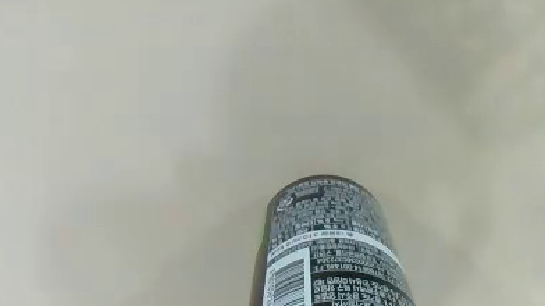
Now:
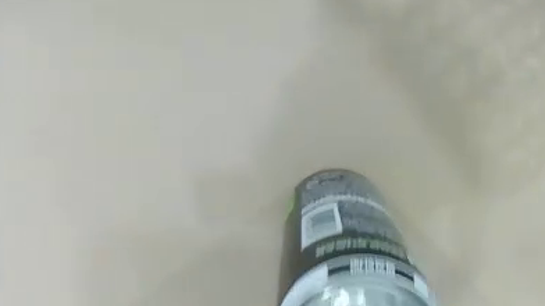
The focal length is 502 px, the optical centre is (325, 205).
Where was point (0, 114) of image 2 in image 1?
out of view
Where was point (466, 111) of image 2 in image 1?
[462, 53]
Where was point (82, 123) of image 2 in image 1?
[28, 106]
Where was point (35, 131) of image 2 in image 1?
out of view
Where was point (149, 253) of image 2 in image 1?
[117, 242]
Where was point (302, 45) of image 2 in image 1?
out of view
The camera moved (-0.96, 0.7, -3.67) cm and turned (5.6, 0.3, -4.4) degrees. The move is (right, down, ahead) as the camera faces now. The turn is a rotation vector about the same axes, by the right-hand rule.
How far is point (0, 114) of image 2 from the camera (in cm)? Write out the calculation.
Match in image 1: out of view, so can't triangulate
Estimated depth ≈ 25.4 cm
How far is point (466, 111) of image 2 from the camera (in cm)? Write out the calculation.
Match in image 1: (462, 53)
Lens distortion: too large to triangulate
Estimated depth ≈ 27.0 cm
